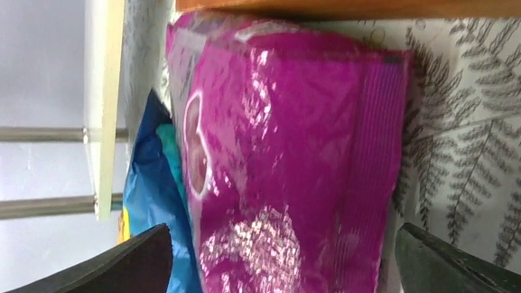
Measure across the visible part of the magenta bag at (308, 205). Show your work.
Actual span: about 7.5 cm
Opposite edges: (186, 193), (386, 213)
Span in the image = sqrt((386 - 186)^2 + (213 - 193)^2) = 201 px
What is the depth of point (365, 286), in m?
0.15
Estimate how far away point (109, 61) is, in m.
0.39
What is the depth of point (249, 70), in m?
0.11
